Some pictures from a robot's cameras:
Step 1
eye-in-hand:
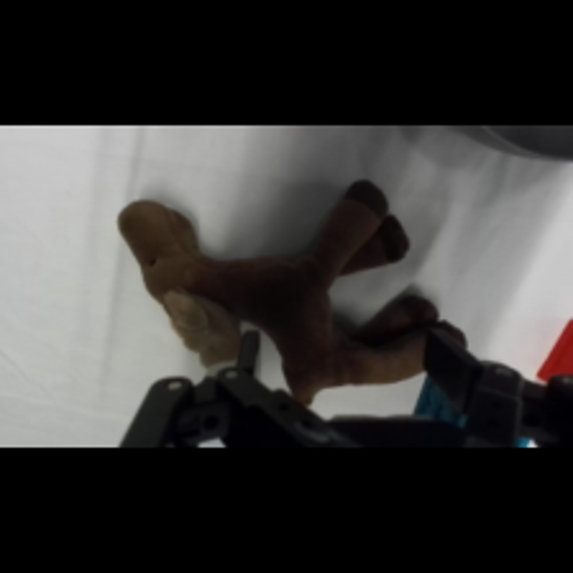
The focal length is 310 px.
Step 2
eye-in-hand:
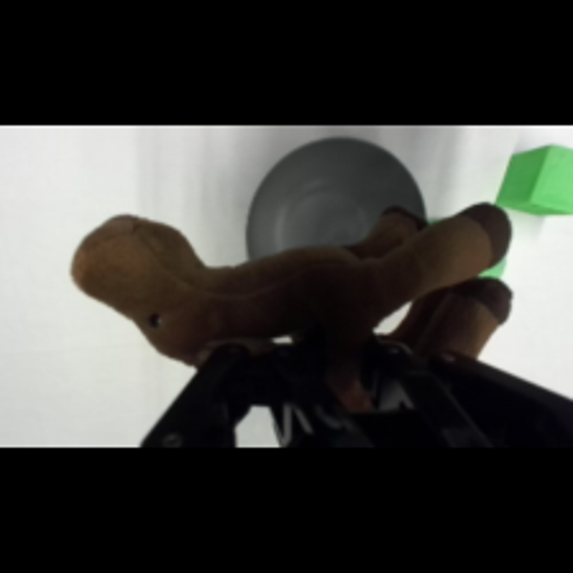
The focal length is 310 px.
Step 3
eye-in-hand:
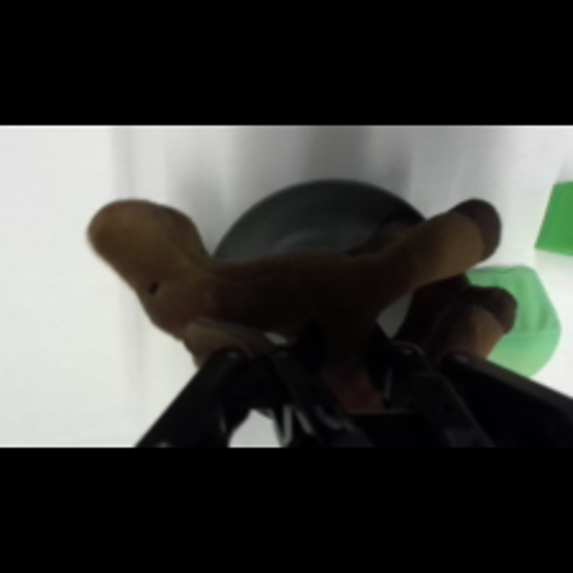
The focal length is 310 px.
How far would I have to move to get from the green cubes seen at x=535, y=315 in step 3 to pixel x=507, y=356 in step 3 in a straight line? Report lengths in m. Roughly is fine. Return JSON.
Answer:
{"result_m": 0.04}
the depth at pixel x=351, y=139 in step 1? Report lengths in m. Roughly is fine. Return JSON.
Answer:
{"result_m": 0.21}
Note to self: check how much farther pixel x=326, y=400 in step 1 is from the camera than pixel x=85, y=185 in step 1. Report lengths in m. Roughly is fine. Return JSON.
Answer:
{"result_m": 0.05}
